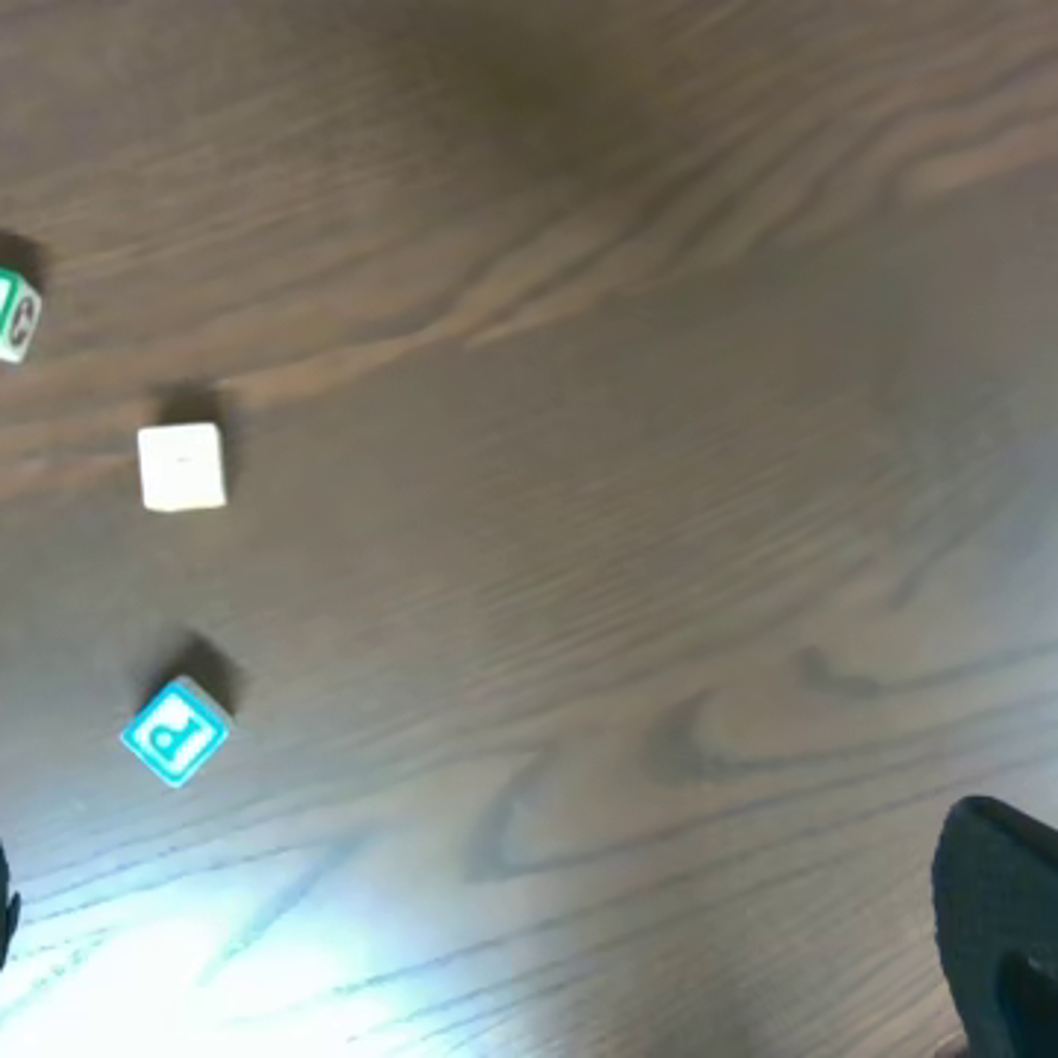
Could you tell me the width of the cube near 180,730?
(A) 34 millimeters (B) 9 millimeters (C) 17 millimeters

A

